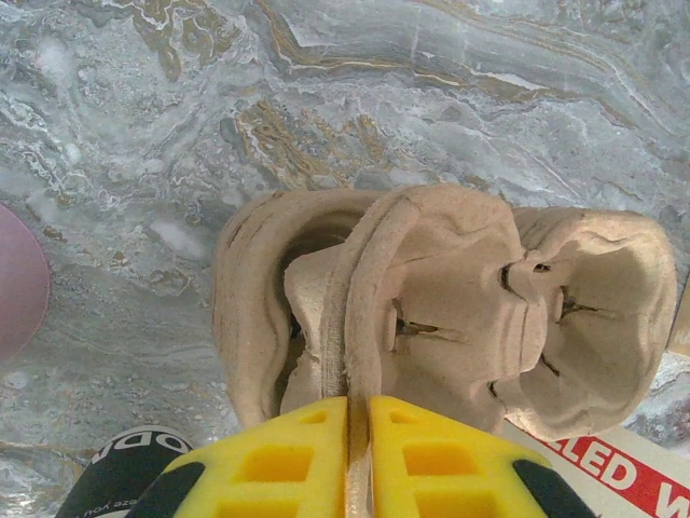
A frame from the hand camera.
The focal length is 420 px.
Q1. Find the distance between the pink cup and the camera.
[A] 22.3 centimetres
[B] 63.8 centimetres
[C] 37.7 centimetres
A1. A

Q2. What lateral offset separates the pink cup from the gripper's fingertips?
[A] 17.6 centimetres to the left
[B] 17.6 centimetres to the right
A2. A

